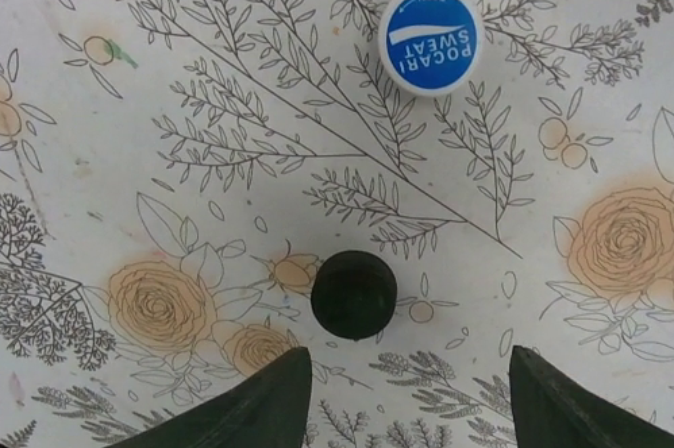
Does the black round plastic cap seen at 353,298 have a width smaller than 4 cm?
yes
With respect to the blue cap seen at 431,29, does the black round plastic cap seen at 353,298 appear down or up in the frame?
down
